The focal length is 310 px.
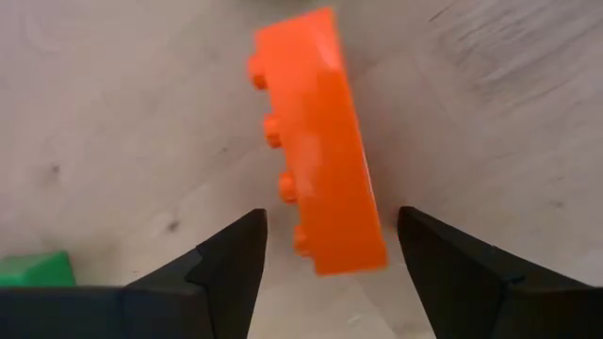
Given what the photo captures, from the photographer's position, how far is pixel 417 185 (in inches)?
4.03

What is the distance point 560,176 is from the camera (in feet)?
0.323

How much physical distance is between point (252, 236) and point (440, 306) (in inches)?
2.11

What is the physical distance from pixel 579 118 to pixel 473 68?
0.037 m

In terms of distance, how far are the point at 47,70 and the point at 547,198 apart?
0.175 m

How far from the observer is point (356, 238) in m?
0.081

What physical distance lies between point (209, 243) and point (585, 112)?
4.70 inches

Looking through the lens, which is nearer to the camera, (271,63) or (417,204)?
(271,63)

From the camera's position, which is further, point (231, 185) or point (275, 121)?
point (231, 185)

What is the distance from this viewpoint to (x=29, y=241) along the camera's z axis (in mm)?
117

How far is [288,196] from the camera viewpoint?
3.26 inches

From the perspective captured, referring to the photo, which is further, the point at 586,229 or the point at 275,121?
the point at 586,229

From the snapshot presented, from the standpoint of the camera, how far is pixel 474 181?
101mm

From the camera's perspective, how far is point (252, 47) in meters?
0.098

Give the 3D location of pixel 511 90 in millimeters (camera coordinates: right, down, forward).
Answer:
(65, -26, 95)

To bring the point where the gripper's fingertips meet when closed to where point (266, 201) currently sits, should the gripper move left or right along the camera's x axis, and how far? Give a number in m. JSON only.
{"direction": "left", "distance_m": 0.023}

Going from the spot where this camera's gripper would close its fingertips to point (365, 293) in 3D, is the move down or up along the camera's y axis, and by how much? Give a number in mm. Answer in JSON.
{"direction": "down", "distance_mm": 25}

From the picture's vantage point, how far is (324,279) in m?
0.111

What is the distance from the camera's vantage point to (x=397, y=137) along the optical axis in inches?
3.94

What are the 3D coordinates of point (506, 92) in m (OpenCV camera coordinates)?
(0.064, -0.025, 0.095)

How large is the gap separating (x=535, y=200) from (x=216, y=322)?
0.343ft

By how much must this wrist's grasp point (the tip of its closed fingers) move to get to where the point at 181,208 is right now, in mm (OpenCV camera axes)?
(-55, -6, 1)

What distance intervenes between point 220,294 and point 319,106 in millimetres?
49

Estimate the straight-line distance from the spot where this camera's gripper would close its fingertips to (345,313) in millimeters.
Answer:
34

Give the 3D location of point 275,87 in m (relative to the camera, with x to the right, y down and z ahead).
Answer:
(-0.007, -0.021, 0.076)
